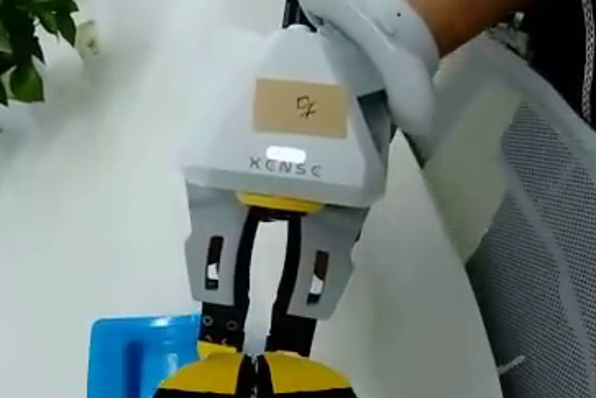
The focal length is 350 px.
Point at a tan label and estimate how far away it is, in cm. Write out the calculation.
Pixel: (289, 106)
Edge pixels: (255, 104), (347, 112)
Apparent span = sqrt((347 - 255)**2 + (112 - 104)**2) = 92 px
Real span ~ 2.5 cm
Depth = focal length * real span / apparent span = 350 * 2.5 / 92 = 9.5 cm
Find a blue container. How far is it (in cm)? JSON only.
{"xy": [137, 351], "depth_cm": 28.7}
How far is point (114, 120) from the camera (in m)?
0.509
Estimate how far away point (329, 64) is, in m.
0.092
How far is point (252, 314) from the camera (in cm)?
30.0
